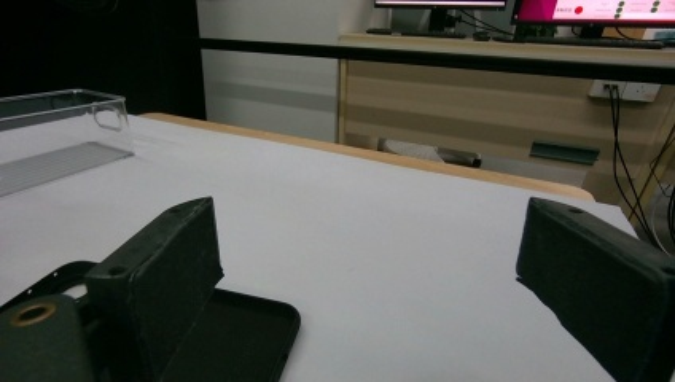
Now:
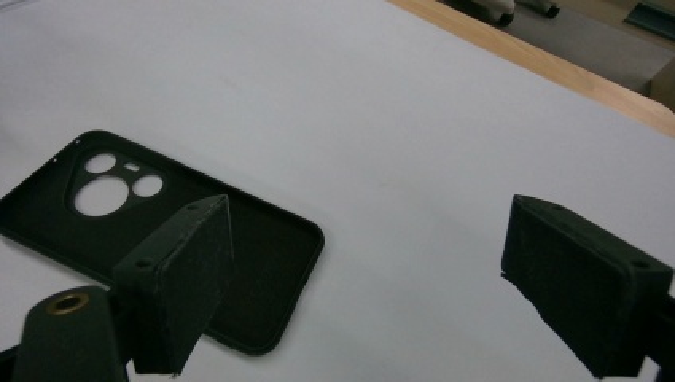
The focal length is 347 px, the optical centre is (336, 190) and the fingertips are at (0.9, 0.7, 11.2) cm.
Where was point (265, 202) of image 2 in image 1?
[238, 294]
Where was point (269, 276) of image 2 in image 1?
[247, 361]
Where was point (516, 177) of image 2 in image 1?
[474, 248]
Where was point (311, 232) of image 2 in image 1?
[286, 313]
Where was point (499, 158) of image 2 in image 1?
[453, 237]
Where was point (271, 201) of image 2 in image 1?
[244, 293]
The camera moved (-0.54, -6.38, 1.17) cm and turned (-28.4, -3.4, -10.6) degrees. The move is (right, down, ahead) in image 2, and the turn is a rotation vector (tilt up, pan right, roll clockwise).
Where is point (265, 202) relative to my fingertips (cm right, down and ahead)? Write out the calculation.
Match in image 1: (238, 294)
Lens distortion: small
Without the rotation = (238, 294) rotated by (28.4, 3.4, 10.6) degrees = (260, 101)
Disparity in y = 101 - 202 = -101 px
Pixels from centre = 101 - 190 = -89 px
Depth = (focal length * move down - pixels from centre * move ahead) / disparity = (347 * (-6.38) - (-89) * 1.17) / (-101) = (-2213.86 - (-104.13)) / (-101) = -2109.73 / (-101) = 20.9 cm
Right of the camera = (x - centre x) * depth / focal length = (265 - 336) * 20.9 / 347 = -4.3 cm
Down from the camera = (y - centre y) * depth / focal length = (202 - 190) * 20.9 / 347 = 0.7 cm
From the fingertips = (right, down, depth) - fingertips = (-4.3, 0.7, 20.9) - (0.9, 0.7, 11.2) = (-5.2, 0.0, 9.7) cm
Is that point where the fingertips would close? no
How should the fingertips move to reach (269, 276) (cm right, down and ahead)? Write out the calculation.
Match in image 1: (247, 361)
Lens distortion: small
Without the rotation = (247, 361) rotated by (28.4, 3.4, 10.6) degrees = (264, 162)
Disparity in y = 162 - 276 = -114 px
Pixels from centre = 162 - 190 = -28 px
Depth = (focal length * move down - pixels from centre * move ahead) / disparity = (347 * (-6.38) - (-28) * 1.17) / (-114) = (-2213.86 - (-32.76)) / (-114) = -2181.1 / (-114) = 19.1 cm
Right of the camera = (x - centre x) * depth / focal length = (269 - 336) * 19.1 / 347 = -3.7 cm
Down from the camera = (y - centre y) * depth / focal length = (276 - 190) * 19.1 / 347 = 4.7 cm
From the fingertips = (right, down, depth) - fingertips = (-3.7, 4.7, 19.1) - (0.9, 0.7, 11.2) = (-4.6, 4.0, 7.9) cm
Is that point where the fingertips would close? no
